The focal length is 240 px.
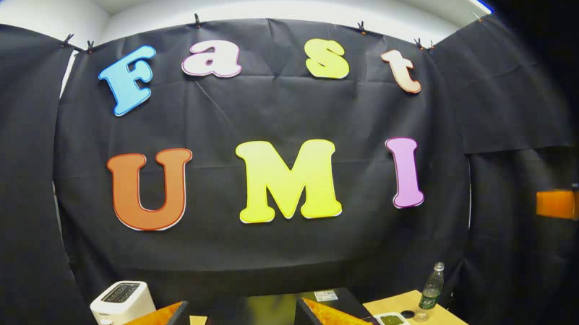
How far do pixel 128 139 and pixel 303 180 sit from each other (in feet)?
1.935

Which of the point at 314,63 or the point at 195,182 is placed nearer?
the point at 195,182

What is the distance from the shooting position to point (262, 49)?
0.799 metres

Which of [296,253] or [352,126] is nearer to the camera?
[296,253]

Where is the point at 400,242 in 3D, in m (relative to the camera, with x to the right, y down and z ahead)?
(0.408, 0.293, 0.709)

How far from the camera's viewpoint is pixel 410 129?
81.5 cm

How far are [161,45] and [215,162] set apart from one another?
62.4 centimetres

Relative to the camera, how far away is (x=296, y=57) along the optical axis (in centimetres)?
81.6

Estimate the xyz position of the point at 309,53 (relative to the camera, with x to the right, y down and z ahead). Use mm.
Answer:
(102, -504, 834)

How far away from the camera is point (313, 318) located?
9.9cm

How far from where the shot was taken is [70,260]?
1.452ft

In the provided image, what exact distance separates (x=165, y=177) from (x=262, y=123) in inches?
14.23

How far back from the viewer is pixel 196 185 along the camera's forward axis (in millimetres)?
630

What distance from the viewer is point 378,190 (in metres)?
0.726

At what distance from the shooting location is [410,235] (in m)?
0.724

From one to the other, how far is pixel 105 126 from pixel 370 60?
109.9 cm

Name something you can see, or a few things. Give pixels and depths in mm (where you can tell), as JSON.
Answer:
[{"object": "green label", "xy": [431, 292]}, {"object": "cream-white two-slot toaster", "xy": [122, 302], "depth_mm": 322}]
